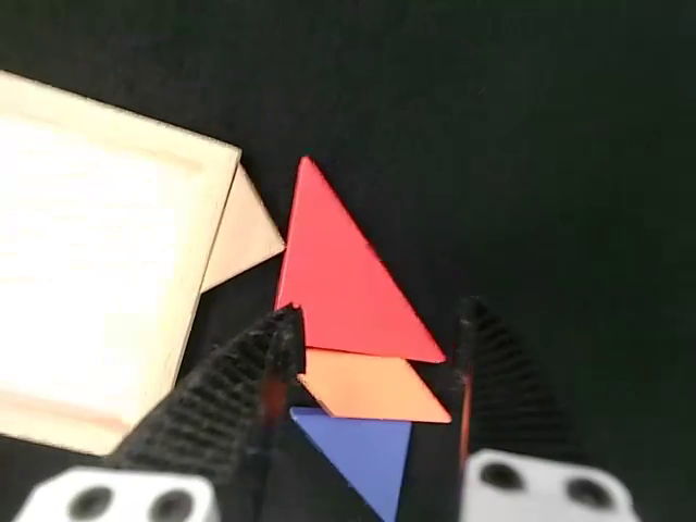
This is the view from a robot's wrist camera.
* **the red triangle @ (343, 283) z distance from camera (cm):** 19
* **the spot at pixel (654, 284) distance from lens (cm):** 21
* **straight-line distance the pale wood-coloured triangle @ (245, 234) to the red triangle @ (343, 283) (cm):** 4
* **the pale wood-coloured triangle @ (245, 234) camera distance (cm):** 18
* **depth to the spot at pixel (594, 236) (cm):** 20
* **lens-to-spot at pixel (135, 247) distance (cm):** 18
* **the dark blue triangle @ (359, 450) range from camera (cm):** 20
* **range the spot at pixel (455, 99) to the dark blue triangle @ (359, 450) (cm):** 14
